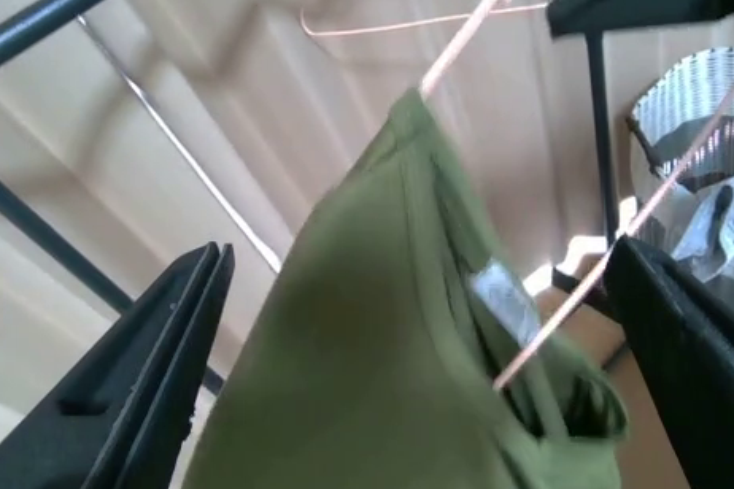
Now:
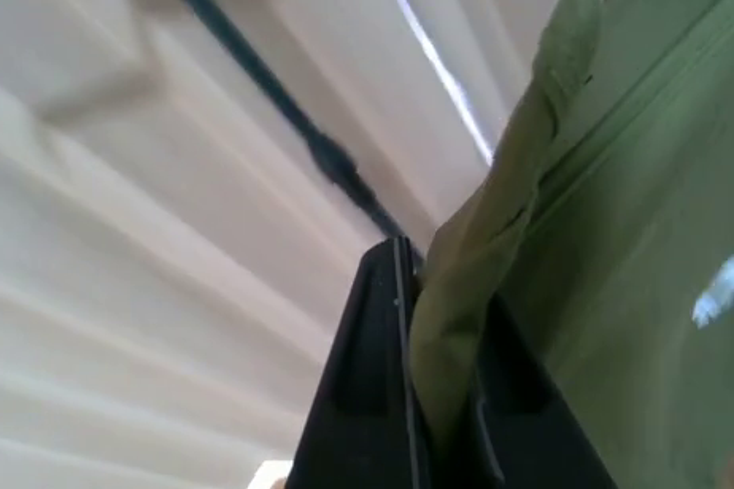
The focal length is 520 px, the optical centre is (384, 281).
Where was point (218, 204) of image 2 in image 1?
[31, 379]
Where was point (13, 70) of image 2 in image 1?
out of view
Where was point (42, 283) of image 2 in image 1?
out of view
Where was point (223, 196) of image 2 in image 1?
[36, 370]
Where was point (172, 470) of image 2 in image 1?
out of view
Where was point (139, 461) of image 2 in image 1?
out of view
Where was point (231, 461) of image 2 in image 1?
out of view
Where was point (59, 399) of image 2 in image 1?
out of view
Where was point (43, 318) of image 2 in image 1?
out of view
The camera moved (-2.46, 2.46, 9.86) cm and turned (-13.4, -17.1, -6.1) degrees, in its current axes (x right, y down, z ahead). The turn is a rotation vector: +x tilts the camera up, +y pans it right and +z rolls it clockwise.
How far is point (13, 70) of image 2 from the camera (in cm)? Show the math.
In image 1: out of view, so can't triangulate
Estimated depth ≈ 56.0 cm
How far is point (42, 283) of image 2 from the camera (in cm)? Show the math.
In image 1: out of view, so can't triangulate
Estimated depth ≈ 77.8 cm
